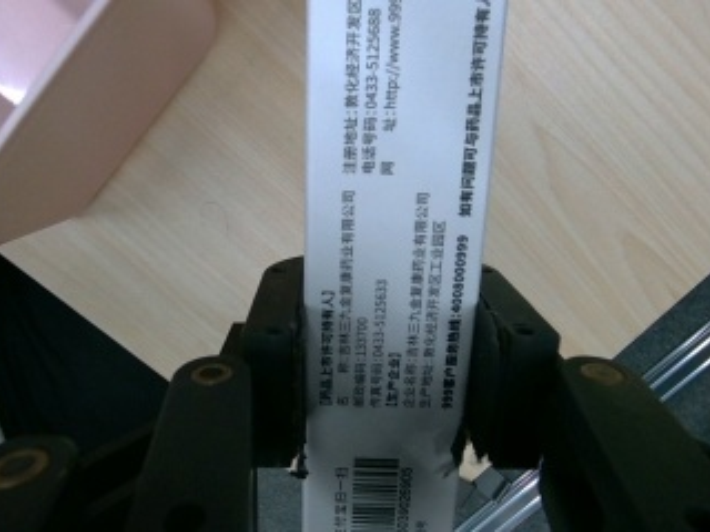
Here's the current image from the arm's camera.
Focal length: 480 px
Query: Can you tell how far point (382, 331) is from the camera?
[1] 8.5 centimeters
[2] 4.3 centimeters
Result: 1
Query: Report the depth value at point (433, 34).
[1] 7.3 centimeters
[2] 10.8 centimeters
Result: 1
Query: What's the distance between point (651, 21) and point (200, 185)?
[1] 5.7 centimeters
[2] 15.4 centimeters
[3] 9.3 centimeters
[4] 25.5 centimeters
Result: 4
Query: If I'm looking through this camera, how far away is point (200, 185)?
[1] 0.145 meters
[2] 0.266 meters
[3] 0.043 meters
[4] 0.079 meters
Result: 2
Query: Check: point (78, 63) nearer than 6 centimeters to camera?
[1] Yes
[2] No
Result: 2
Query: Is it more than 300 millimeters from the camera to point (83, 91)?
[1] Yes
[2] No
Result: 2
